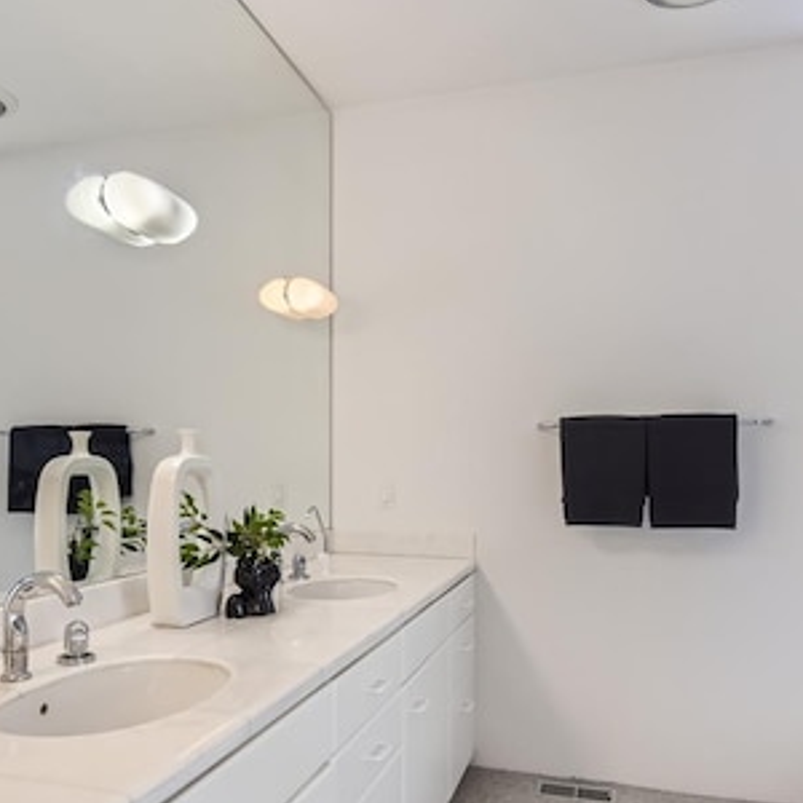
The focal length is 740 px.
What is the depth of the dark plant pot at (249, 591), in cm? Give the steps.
Edge pixels: (252, 556), (252, 617)
Actual size: about 14.8 cm
Size in pixels = 617 - 556 = 61 px
Distance = focal length * actual size / size in pixels = 740 * 14.8 / 61 = 179.5 cm
